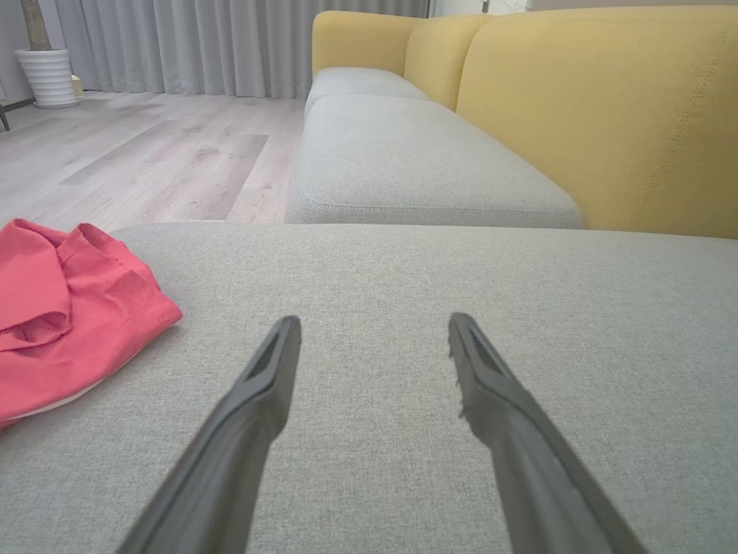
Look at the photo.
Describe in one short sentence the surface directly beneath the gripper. It is a light grey fabric sofa seat.
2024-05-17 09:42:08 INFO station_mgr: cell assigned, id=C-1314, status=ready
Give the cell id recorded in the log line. C-1314
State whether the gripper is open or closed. The gripper is open.
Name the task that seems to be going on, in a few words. Picking up a piece of red cloth
Which sits in front relative to the camera, the white ribbed pot @ (49, 77) or the spot @ (188, 38)? The white ribbed pot.
